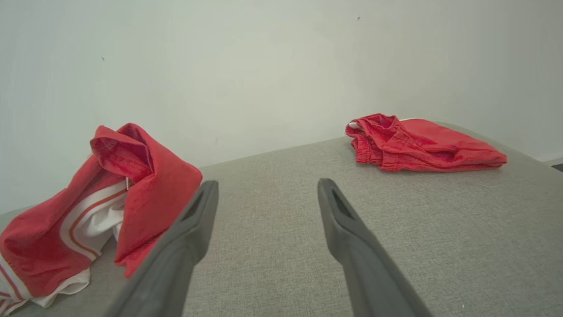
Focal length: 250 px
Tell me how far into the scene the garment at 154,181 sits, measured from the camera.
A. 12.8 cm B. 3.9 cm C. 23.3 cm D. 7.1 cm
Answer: C
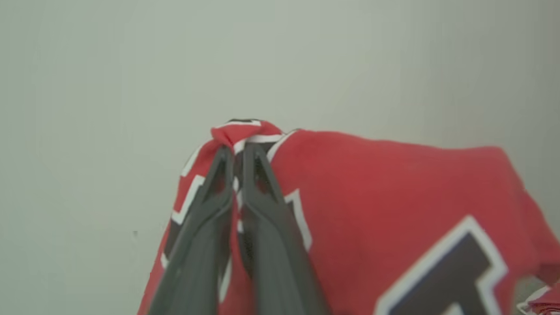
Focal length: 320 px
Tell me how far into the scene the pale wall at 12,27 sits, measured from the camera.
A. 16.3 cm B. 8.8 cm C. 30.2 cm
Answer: C
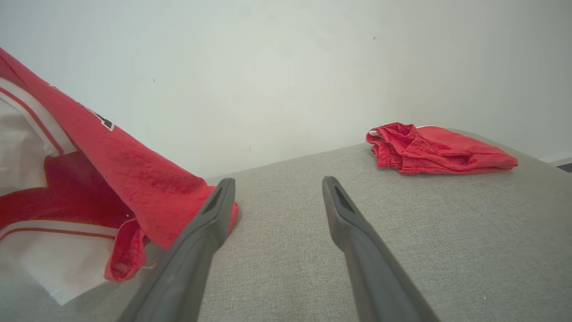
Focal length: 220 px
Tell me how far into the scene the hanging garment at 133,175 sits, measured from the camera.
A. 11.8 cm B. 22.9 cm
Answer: B
